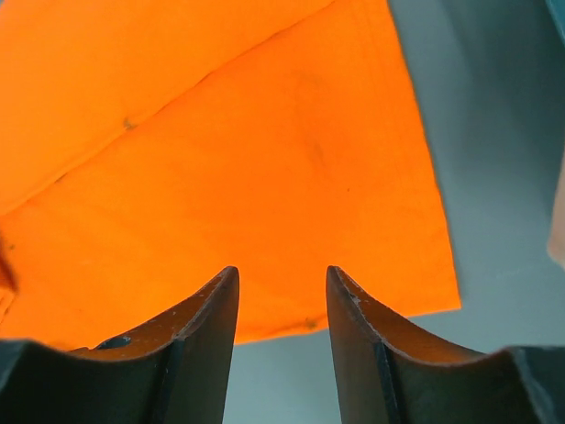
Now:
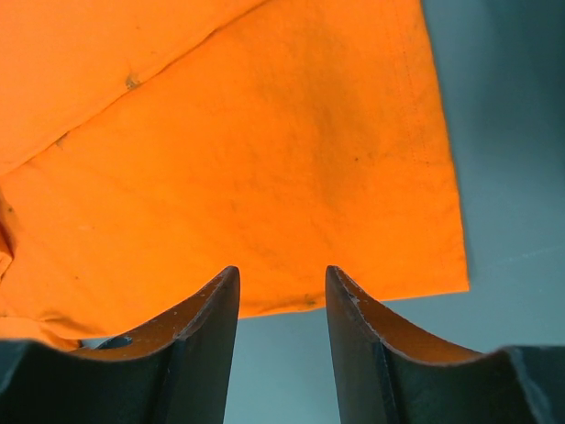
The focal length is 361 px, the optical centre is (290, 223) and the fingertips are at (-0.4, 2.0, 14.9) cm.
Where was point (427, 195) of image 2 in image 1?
[417, 220]
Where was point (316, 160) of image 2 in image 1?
[310, 191]
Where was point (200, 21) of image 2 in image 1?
[193, 66]
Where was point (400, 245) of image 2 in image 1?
[394, 268]
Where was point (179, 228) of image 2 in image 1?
[180, 259]
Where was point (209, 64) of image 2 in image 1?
[203, 105]
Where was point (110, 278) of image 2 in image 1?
[114, 309]
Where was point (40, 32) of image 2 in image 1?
[38, 78]
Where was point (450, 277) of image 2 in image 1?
[442, 295]
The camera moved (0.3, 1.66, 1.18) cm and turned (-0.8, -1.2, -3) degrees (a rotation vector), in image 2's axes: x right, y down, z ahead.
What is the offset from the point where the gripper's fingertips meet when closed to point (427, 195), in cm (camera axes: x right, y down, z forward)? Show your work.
Same point in image 1: (417, 220)
Lens distortion: small
Corrected for the turn = (417, 220) rotated by (0.8, 1.2, 3) degrees = (426, 222)
Parallax in y = 222 - 195 = 27 px
Pixels from centre = 222 - 223 = -1 px
Depth = (focal length * move down - pixels from centre * move ahead) / parallax = (361 * 1.66 - (-1) * 1.18) / 27 = (599.26 - (-1.18)) / 27 = 600.44 / 27 = 22.2 cm
Right of the camera = (x - centre x) * depth / focal length = (427 - 290) * 22.2 / 361 = 8.4 cm
Down from the camera = (y - centre y) * depth / focal length = (195 - 223) * 22.2 / 361 = -1.7 cm
From the fingertips = (right, down, depth) - fingertips = (8.4, -1.7, 22.2) - (-0.4, 2.0, 14.9) = (8.8, -3.7, 7.3) cm
Between the fingers? no
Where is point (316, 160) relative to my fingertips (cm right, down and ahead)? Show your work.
Same point in image 1: (310, 191)
Lens distortion: small
Corrected for the turn = (310, 191) rotated by (0.8, 1.2, 3) degrees = (319, 187)
Parallax in y = 187 - 160 = 27 px
Pixels from centre = 187 - 223 = -36 px
Depth = (focal length * move down - pixels from centre * move ahead) / parallax = (361 * 1.66 - (-36) * 1.18) / 27 = (599.26 - (-42.48)) / 27 = 641.74 / 27 = 23.8 cm
Right of the camera = (x - centre x) * depth / focal length = (316 - 290) * 23.8 / 361 = 1.7 cm
Down from the camera = (y - centre y) * depth / focal length = (160 - 223) * 23.8 / 361 = -4.2 cm
From the fingertips = (right, down, depth) - fingertips = (1.7, -4.2, 23.8) - (-0.4, 2.0, 14.9) = (2.1, -6.2, 8.9) cm
Between the fingers? no
